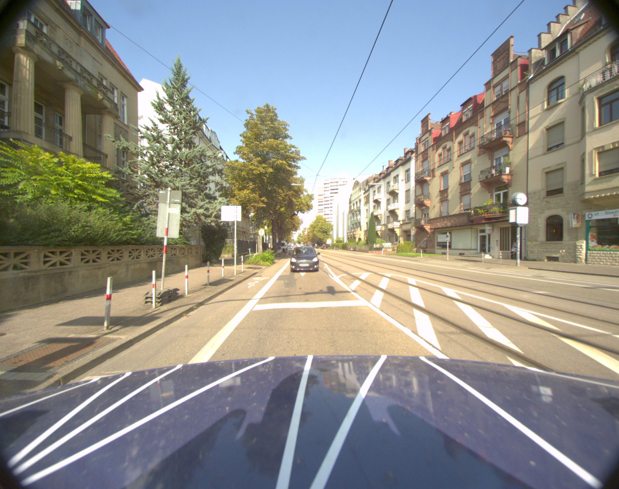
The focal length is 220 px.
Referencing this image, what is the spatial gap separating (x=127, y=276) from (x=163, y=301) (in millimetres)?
3921

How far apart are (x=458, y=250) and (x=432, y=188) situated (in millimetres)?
9955

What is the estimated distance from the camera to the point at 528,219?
590 inches

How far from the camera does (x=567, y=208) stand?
51.5 feet

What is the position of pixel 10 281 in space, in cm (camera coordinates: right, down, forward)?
(-644, 75, 467)

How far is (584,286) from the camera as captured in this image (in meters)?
9.16

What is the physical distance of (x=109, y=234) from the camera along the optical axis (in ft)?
23.7

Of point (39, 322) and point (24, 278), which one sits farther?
point (24, 278)

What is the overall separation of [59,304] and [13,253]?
1.53 meters

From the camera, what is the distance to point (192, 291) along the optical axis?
775cm

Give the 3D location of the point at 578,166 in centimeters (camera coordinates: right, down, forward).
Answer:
(1864, -564, 1516)

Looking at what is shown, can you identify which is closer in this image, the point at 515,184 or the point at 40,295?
the point at 40,295

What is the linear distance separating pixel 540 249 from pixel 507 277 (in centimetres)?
976

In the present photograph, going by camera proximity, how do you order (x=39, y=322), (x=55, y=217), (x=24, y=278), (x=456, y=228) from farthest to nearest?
(x=456, y=228) > (x=55, y=217) > (x=24, y=278) > (x=39, y=322)

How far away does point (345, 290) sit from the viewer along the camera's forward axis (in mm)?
7714

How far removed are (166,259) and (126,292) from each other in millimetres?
3604

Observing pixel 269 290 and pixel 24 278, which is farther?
pixel 269 290

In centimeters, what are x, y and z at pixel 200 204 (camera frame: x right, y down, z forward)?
(-633, -244, 1243)

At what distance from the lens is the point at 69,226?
18.7 ft

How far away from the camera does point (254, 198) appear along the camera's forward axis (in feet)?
54.9

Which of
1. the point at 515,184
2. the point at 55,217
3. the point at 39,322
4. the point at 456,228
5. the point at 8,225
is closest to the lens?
the point at 39,322

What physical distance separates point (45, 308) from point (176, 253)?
20.7 feet

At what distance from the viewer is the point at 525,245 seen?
18.5 m
